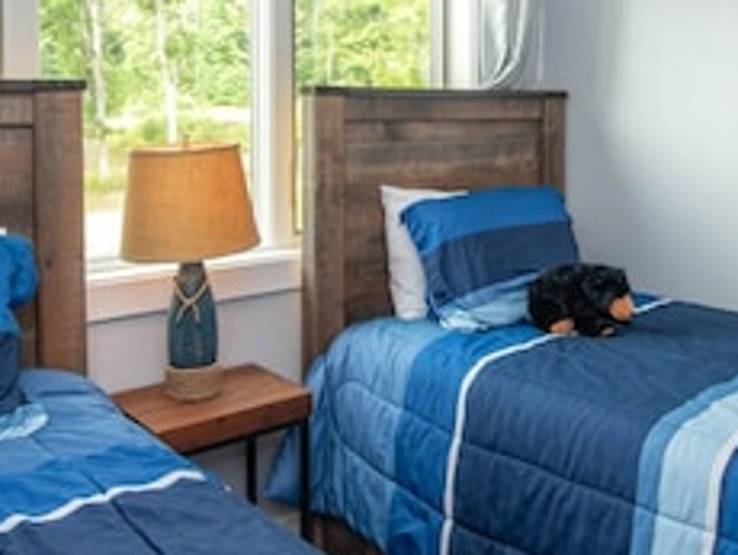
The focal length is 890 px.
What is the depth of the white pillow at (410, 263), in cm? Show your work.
Edge pixels: (420, 187), (409, 320)
Physical size ≈ 39.3 cm
Size in pixels = sqrt((420 - 409)^2 + (320 - 187)^2) = 133 px
Distance from the camera = focal length * physical size / size in pixels = 890 * 39.3 / 133 = 263.0 cm
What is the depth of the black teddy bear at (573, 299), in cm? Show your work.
Edge pixels: (524, 299), (633, 299)
Physical size ≈ 29.0 cm
Size in pixels = 633 - 524 = 109 px
Distance from the camera = focal length * physical size / size in pixels = 890 * 29.0 / 109 = 236.8 cm
